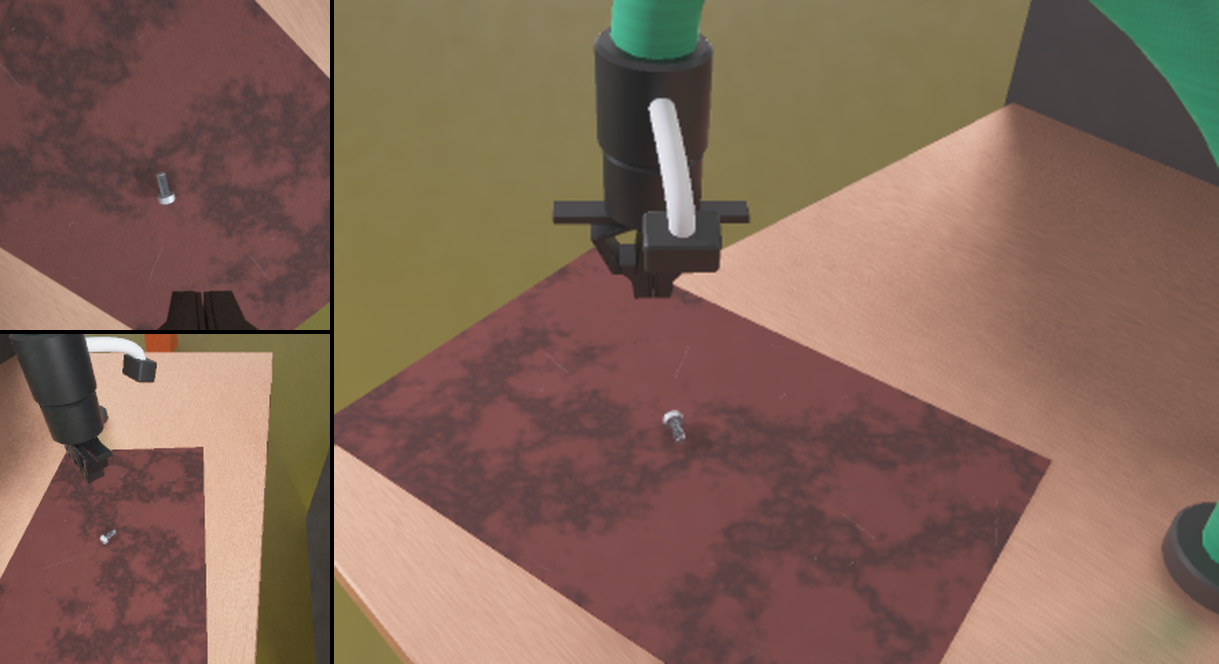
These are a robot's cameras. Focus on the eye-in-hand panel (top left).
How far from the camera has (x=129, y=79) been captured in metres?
0.226

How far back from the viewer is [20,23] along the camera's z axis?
0.703ft

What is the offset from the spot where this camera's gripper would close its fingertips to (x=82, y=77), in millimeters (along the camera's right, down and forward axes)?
(-82, -132, 112)

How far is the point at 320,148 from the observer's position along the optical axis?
24.2 centimetres

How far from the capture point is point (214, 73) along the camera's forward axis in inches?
8.79

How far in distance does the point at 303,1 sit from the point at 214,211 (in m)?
0.185

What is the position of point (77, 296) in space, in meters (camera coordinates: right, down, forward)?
(-0.093, 0.140, 0.299)

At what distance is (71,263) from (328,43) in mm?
304

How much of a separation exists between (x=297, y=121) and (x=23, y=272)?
0.996ft

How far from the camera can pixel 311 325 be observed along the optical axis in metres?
1.325

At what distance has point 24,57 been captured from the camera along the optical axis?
0.222 meters

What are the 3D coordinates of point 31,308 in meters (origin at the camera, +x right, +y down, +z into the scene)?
(-0.145, 0.156, 0.304)

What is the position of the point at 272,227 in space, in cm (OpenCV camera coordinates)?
(10.4, 6.1, 26.7)

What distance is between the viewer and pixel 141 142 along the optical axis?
24.2 cm

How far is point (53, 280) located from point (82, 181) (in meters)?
0.120

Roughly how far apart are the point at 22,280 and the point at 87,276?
0.070 metres

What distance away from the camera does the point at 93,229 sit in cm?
27.0

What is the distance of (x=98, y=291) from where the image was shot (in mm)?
294

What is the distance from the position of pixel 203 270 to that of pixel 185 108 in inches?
6.51
